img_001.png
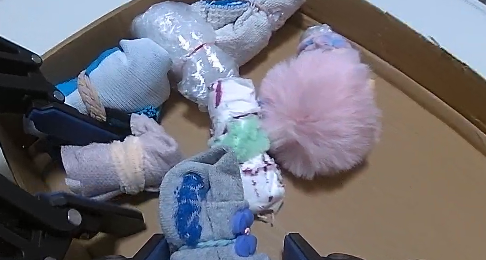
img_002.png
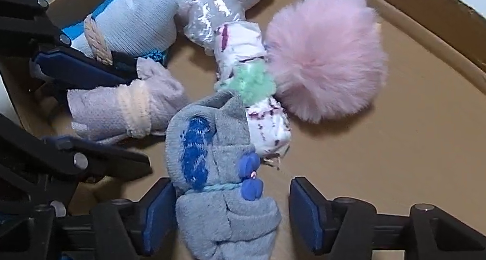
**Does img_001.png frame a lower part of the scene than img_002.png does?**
no

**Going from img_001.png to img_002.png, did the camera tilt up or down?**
down

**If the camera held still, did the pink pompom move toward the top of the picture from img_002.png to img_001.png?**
no

